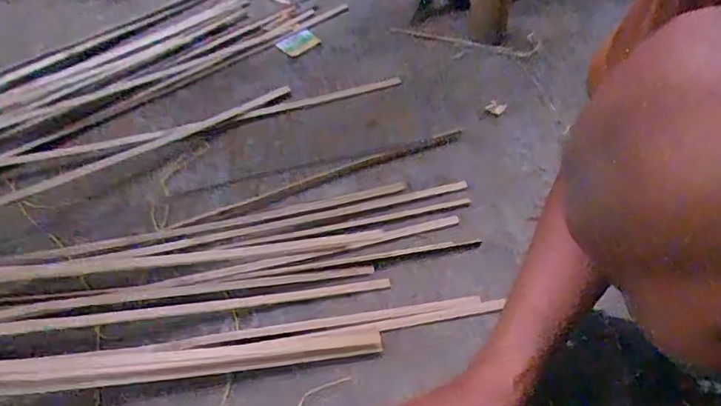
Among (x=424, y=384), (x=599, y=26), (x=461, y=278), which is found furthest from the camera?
(x=599, y=26)

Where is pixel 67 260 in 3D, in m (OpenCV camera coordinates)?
(-0.330, 0.065, 0.587)

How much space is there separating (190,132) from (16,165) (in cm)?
22.2

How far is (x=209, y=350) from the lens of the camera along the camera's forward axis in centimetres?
53.6

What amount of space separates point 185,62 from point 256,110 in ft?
0.500

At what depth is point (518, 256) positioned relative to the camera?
2.014ft

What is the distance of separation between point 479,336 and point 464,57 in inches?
17.67

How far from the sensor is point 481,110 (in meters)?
0.756

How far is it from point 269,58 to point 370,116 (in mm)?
209

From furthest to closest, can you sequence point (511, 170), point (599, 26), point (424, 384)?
1. point (599, 26)
2. point (511, 170)
3. point (424, 384)

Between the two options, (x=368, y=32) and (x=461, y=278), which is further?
(x=368, y=32)

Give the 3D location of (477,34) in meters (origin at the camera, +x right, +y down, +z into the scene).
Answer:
(0.186, -0.268, 0.830)

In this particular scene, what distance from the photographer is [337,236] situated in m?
0.634

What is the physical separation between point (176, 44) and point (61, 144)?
0.243 m

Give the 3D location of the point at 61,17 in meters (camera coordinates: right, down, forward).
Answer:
(-0.491, -0.305, 0.856)

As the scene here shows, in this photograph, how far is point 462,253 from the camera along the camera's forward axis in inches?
24.66

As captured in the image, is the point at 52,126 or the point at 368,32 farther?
the point at 368,32

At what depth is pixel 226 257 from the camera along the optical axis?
605mm

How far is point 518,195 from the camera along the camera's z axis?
0.666 metres

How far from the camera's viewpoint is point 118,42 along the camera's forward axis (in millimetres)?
840

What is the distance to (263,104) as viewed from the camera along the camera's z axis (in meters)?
0.755

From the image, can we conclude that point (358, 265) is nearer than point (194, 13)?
Yes

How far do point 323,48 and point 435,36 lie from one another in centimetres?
18.0
